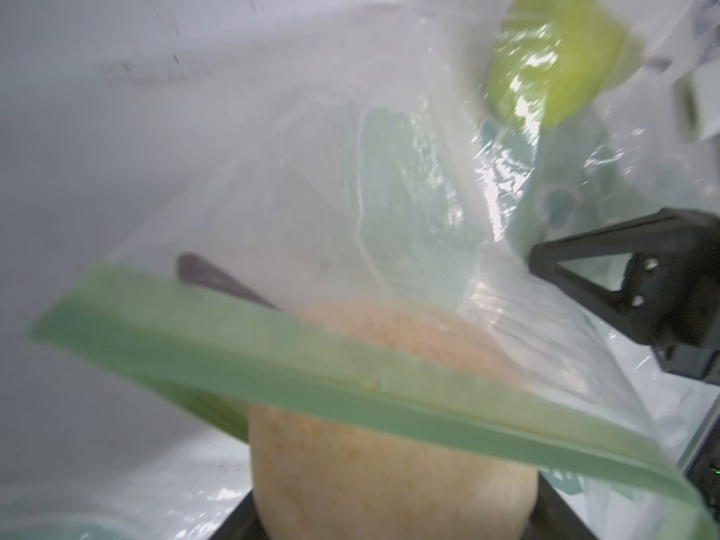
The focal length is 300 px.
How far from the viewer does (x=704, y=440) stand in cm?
32.3

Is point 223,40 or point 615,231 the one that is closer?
point 223,40

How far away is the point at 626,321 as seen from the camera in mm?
167

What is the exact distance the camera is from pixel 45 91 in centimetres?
11.7

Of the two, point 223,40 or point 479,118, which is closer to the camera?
point 223,40

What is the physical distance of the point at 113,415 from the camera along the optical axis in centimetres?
11.8

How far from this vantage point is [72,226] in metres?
0.117

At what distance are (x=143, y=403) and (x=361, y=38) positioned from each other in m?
0.188

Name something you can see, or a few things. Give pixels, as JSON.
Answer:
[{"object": "pale pear", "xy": [392, 491]}]

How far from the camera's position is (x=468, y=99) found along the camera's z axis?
17.0 cm

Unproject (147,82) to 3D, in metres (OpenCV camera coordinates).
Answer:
(-0.085, -0.071, 0.130)

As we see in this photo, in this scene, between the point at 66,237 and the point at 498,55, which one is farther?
the point at 498,55

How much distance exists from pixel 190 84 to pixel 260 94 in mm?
28

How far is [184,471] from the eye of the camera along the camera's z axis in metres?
0.126

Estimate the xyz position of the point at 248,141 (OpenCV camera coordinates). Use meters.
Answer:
(-0.050, -0.054, 0.143)

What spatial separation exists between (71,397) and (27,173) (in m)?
0.076

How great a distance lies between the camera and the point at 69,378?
11.4 centimetres

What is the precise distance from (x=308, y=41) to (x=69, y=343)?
0.523ft
